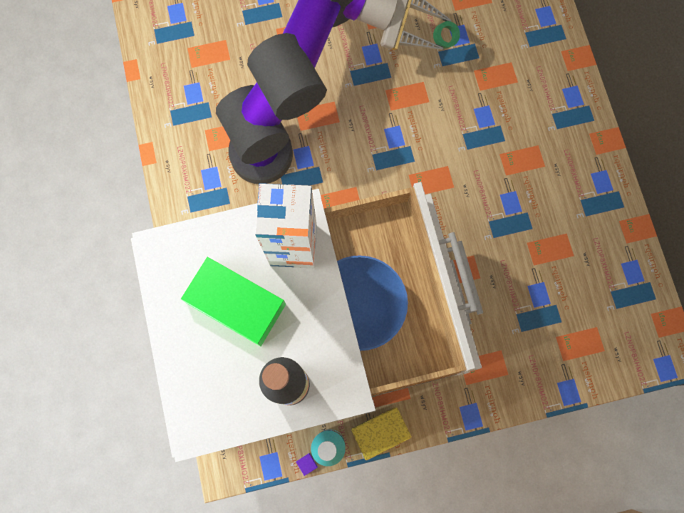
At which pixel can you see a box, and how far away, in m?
(234, 301), 1.021 m

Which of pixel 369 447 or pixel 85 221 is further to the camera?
pixel 85 221

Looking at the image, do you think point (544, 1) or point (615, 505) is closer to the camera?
point (544, 1)

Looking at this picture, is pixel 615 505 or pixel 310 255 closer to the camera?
pixel 310 255

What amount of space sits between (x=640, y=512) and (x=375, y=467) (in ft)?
2.419

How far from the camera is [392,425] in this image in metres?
1.312

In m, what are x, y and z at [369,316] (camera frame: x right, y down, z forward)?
(0.045, 0.098, 1.132)

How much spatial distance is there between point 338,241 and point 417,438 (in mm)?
447

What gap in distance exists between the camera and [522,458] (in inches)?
78.79

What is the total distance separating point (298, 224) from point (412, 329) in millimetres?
337

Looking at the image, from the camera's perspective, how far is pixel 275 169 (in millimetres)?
1433

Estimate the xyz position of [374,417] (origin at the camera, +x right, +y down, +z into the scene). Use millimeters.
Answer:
(62, 308, 1322)

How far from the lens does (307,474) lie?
1331mm

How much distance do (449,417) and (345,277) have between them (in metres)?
0.411

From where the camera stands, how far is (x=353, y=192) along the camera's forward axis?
1458mm

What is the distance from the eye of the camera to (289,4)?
155.7 centimetres

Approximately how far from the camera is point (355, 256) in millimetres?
1105

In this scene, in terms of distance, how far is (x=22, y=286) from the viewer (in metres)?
2.115
